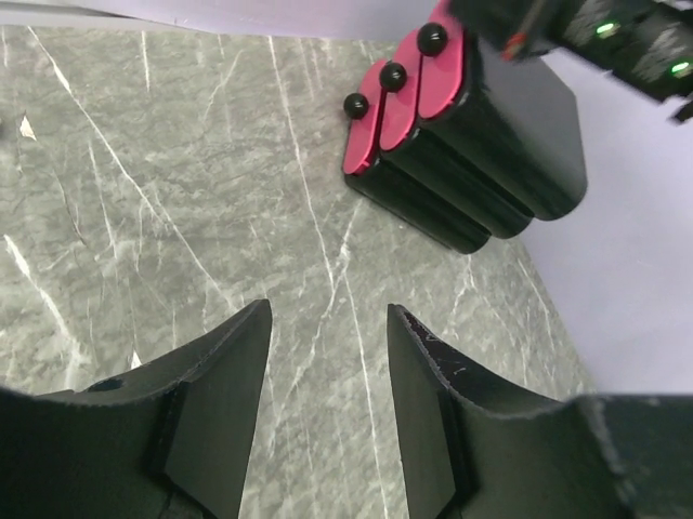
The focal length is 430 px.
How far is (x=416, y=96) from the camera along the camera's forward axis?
1.385 feet

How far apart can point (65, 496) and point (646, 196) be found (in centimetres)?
72.0

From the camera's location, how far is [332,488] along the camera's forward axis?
371mm

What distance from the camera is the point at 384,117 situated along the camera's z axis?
45.9 cm

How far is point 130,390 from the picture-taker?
0.231ft

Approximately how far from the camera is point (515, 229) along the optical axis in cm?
49.7

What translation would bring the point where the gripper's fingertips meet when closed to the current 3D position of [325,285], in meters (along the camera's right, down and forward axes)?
(-0.014, 0.007, 0.284)

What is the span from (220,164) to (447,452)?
0.39 m

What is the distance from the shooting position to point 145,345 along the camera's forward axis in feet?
1.04

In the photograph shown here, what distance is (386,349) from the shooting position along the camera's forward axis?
455 millimetres

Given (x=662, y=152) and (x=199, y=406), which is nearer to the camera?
(x=199, y=406)

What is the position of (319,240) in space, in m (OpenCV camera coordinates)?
(-0.026, -0.023, 0.448)

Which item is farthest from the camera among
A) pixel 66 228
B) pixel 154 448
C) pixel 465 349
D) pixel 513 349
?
pixel 513 349

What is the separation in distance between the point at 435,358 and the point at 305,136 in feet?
1.39

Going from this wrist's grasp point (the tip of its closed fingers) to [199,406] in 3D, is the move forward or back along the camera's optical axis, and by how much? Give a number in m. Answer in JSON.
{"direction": "back", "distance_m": 0.070}

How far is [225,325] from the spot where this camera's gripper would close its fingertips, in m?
0.04

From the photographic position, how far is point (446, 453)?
0.06 meters

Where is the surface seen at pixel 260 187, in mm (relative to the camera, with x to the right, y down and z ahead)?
(-84, -75, 423)

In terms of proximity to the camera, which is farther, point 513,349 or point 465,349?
point 513,349

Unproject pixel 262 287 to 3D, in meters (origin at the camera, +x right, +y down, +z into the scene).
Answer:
(-0.076, 0.023, 0.391)

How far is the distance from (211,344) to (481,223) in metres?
0.44

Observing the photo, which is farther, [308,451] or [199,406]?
[308,451]

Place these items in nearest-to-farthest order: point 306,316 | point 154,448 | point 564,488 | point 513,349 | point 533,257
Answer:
point 564,488 < point 154,448 < point 306,316 < point 513,349 < point 533,257

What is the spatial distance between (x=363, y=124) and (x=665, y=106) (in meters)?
0.41

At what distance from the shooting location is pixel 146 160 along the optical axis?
0.36m

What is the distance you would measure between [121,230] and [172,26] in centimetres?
23.6

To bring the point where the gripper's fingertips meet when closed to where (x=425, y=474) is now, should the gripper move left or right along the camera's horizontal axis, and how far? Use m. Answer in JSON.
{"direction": "right", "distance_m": 0.021}
